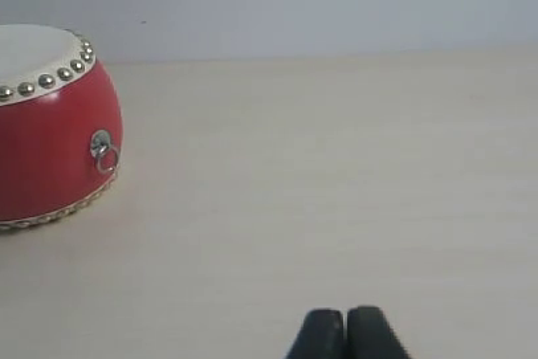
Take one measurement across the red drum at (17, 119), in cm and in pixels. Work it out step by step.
Actual span ≈ 14.4 cm
Edges: (17, 24), (17, 228)
Span in the image = 228 − 24 = 204 px
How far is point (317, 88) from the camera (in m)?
0.624
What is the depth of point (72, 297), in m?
0.386
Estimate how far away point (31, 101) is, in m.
0.390
